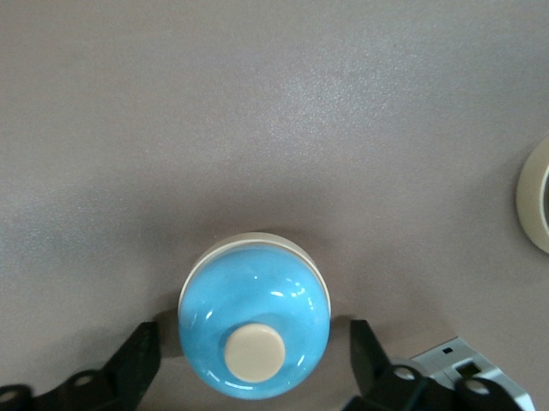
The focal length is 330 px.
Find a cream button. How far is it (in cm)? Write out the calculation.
Pixel: (254, 348)
Opposite edges: (225, 353), (285, 353)
Span in the image = 285 - 225 = 60 px
Physical span ≈ 2.0 cm
Depth = focal length × physical span / span in the image = 330 × 2.0 / 60 = 11.0 cm
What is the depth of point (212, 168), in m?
0.141
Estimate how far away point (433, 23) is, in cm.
13.8
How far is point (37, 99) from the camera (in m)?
0.134
